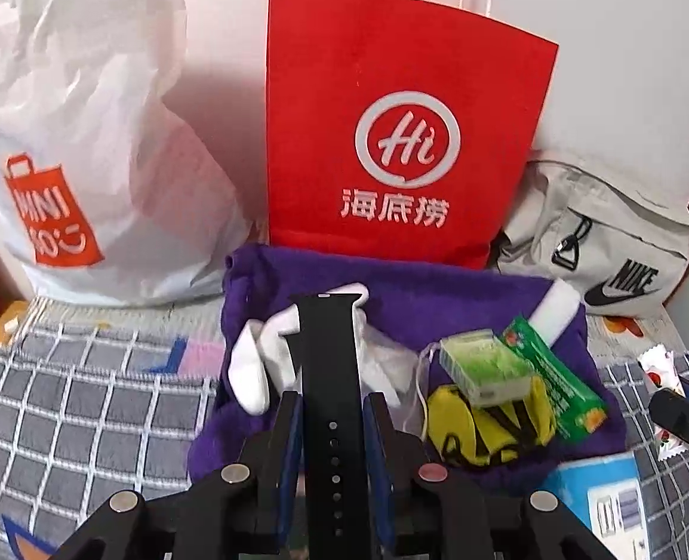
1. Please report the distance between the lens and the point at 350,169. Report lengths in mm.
295 millimetres.
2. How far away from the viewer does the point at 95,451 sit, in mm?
Close to 208 millimetres.
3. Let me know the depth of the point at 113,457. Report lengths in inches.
The point at 113,457 sits about 8.2 inches away.
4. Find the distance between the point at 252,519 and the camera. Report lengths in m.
Approximately 0.066 metres.
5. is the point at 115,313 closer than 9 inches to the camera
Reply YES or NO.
NO
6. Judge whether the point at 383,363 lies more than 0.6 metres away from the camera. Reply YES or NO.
NO
